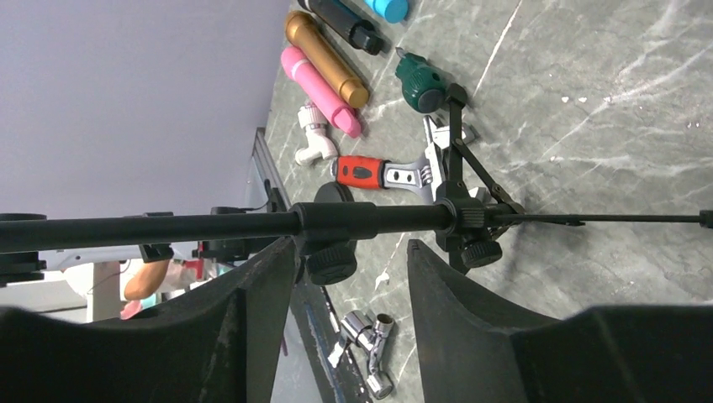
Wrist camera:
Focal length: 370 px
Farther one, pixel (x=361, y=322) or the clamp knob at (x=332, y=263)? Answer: I think pixel (x=361, y=322).
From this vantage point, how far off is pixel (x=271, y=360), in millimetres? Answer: It's about 109 mm away.
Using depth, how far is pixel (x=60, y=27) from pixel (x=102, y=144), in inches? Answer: Approximately 8.6 in.
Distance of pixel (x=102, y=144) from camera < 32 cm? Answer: no
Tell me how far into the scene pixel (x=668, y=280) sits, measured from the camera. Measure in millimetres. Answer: 173 mm or so.
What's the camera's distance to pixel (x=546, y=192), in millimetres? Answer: I'd say 228 mm.
